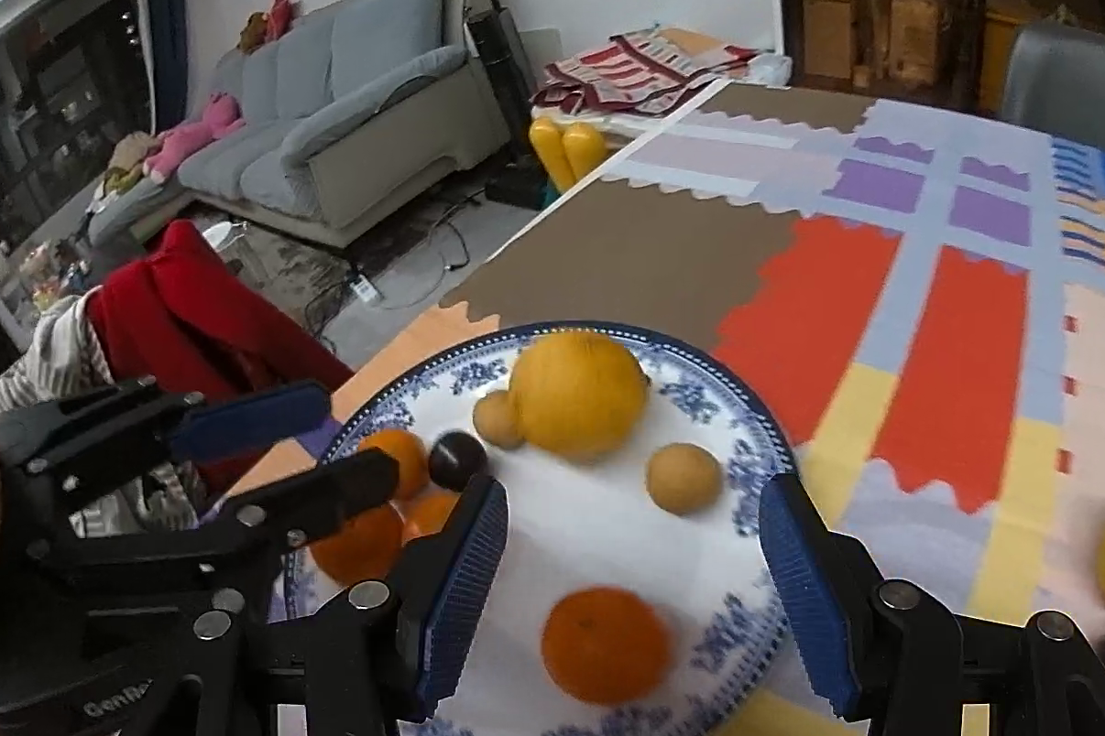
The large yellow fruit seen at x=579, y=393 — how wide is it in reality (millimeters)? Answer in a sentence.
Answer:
The large yellow fruit seen at x=579, y=393 is approximately 52 millimeters in width.
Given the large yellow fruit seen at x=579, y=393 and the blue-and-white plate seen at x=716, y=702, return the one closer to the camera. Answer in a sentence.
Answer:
Of the large yellow fruit seen at x=579, y=393 and the blue-and-white plate seen at x=716, y=702, the one in front from the camera's view is the blue-and-white plate.
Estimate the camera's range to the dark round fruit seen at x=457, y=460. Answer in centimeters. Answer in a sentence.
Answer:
In this image, the depth of the dark round fruit seen at x=457, y=460 is roughly 21.4 centimeters.
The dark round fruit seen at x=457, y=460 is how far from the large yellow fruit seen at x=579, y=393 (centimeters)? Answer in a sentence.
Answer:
The direct distance between the large yellow fruit seen at x=579, y=393 and the dark round fruit seen at x=457, y=460 works out to 6.0 centimeters.
